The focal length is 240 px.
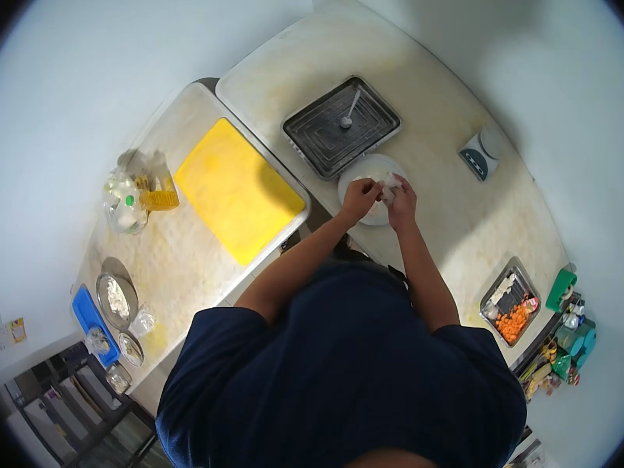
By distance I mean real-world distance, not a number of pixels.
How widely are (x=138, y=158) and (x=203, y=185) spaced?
1.297ft

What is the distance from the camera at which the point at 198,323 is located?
345 mm

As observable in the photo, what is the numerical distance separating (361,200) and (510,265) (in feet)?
2.32

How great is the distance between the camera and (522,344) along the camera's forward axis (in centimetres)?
68.4

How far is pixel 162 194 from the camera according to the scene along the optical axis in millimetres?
708

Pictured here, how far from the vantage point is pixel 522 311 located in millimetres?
689

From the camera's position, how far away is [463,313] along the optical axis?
0.74 meters

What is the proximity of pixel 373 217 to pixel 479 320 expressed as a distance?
627mm

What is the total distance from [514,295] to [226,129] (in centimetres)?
128.5

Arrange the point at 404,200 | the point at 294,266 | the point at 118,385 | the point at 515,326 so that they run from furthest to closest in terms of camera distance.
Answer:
the point at 118,385 > the point at 515,326 > the point at 404,200 > the point at 294,266

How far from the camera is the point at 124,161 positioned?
757 millimetres

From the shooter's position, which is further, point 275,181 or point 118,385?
point 118,385

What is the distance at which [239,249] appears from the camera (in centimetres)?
77.8

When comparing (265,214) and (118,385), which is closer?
(265,214)

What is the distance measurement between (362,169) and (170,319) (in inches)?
37.56

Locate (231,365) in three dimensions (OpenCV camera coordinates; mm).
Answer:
(-91, 146, 228)

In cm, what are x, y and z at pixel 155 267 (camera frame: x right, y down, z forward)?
(-66.2, 14.1, 84.9)

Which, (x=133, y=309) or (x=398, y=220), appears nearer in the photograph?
(x=398, y=220)

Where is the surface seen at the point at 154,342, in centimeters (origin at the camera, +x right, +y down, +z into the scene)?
(-75.8, 51.6, 87.8)

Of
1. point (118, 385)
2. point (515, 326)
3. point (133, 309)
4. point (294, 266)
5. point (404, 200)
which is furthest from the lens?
point (118, 385)

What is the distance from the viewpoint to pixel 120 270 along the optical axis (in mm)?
857

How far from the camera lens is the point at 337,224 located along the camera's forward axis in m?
0.52

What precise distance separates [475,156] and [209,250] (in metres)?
1.01
